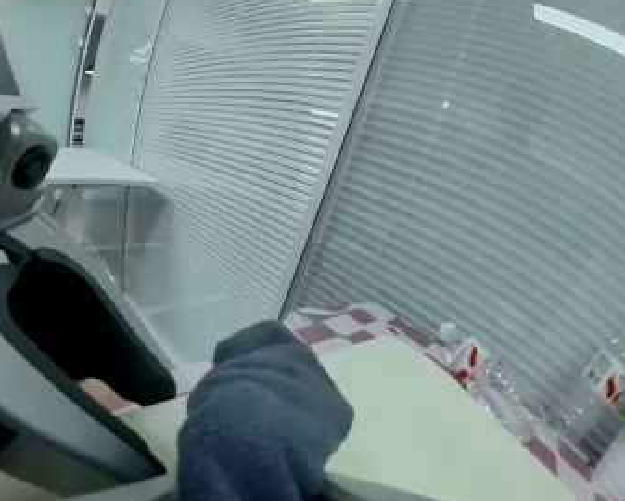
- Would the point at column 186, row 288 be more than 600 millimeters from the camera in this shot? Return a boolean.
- True
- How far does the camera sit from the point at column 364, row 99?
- Around 59.6 centimeters
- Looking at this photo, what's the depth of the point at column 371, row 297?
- Around 59.5 centimeters
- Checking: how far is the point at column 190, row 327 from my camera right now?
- Around 96.2 centimeters
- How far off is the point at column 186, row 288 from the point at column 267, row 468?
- Around 101.5 centimeters
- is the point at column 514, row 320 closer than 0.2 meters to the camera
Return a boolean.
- False
